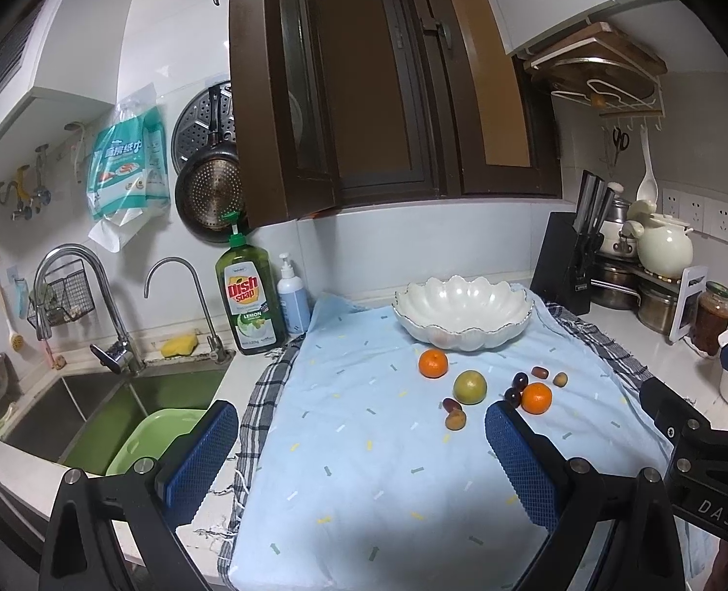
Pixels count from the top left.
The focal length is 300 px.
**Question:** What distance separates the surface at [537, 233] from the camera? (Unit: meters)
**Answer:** The surface at [537, 233] sits about 0.706 m away.

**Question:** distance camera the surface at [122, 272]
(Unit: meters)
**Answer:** About 0.612 m.

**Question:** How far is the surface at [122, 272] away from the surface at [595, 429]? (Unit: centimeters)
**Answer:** approx 103.6 cm

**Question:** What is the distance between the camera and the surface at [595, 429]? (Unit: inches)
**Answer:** 10.6 in, roughly.

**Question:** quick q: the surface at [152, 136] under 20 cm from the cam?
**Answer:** No.

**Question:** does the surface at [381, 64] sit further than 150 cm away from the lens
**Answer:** No.

